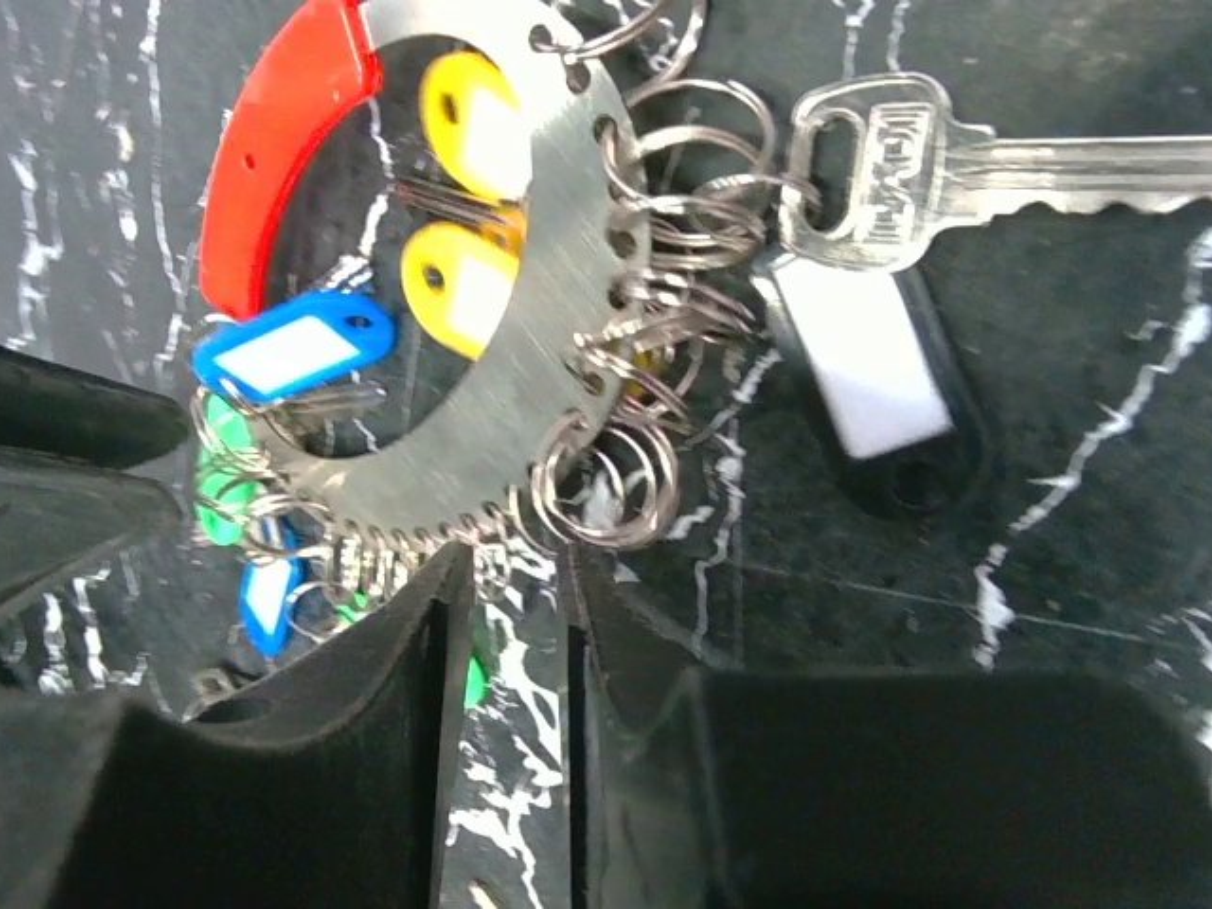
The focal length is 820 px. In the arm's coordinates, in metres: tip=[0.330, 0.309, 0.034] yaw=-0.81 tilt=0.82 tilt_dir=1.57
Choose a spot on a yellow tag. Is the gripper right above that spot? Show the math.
Yellow tag: pixel (459, 269)
Going straight down, the gripper lands at: (552, 535)
Offset right in the picture ≈ -0.017 m
Offset up in the picture ≈ 0.050 m
Picture right, in the arm's axes = (cos(yaw), sin(yaw)) = (cos(-0.81), sin(-0.81)) = (0.689, -0.724)
Picture up, in the arm's axes = (-sin(yaw), cos(yaw)) = (0.724, 0.689)
Move = offset right × picture right + offset up × picture up = -0.017 × (0.689, -0.724) + 0.050 × (0.724, 0.689) = (0.024, 0.047) m
Target = tip + move = (0.330, 0.309) + (0.024, 0.047) = (0.354, 0.356) m
Distance to move = √(0.024² + 0.047²) = 0.053 m
Lined up (within 0.02 m)? 0.053 ≥ 0.02, so no
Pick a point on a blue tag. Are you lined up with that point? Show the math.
Blue tag: pixel (319, 336)
Going straight down, the gripper lands at: (552, 535)
Offset right in the picture ≈ -0.055 m
Offset up in the picture ≈ 0.035 m
Picture right, in the arm's axes = (cos(yaw), sin(yaw)) = (cos(-0.81), sin(-0.81)) = (0.689, -0.724)
Picture up, in the arm's axes = (-sin(yaw), cos(yaw)) = (0.724, 0.689)
Move = offset right × picture right + offset up × picture up = -0.055 × (0.689, -0.724) + 0.035 × (0.724, 0.689) = (-0.013, 0.064) m
Target = tip + move = (0.330, 0.309) + (-0.013, 0.064) = (0.317, 0.373) m
Distance to move = √((-0.013)² + 0.064²) = 0.065 m
Lined up (within 0.02 m)? 0.065 ≥ 0.02, so no
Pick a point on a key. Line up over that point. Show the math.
Key: pixel (944, 175)
Going straight down, the gripper lands at: (552, 535)
Offset right in the picture ≈ 0.061 m
Offset up in the picture ≈ 0.067 m
Picture right, in the arm's axes = (cos(yaw), sin(yaw)) = (cos(-0.81), sin(-0.81)) = (0.689, -0.724)
Picture up, in the arm's axes = (-sin(yaw), cos(yaw)) = (0.724, 0.689)
Move = offset right × picture right + offset up × picture up = 0.061 × (0.689, -0.724) + 0.067 × (0.724, 0.689) = (0.091, 0.002) m
Target = tip + move = (0.330, 0.309) + (0.091, 0.002) = (0.421, 0.311) m
Distance to move = √(0.091² + 0.002²) = 0.091 m
Already lined up (within 0.02 m)? 0.091 ≥ 0.02, so no
